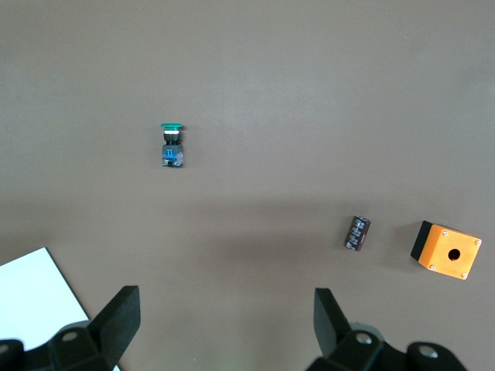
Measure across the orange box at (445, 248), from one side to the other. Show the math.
Actual size ~ 7.9 cm
Edge pixels: (437, 272), (452, 230)
Size in pixels = sqrt((452 - 437)**2 + (272 - 230)**2) = 45 px
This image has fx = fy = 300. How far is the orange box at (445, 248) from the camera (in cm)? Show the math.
Distance = focal length * actual size / size in pixels = 300 * 7.9 / 45 = 52.7 cm
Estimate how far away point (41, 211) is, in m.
0.609
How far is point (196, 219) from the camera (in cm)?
59.5
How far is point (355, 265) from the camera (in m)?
0.592
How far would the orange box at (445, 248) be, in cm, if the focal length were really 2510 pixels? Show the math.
Distance = focal length * actual size / size in pixels = 2510 * 7.9 / 45 = 440.6 cm
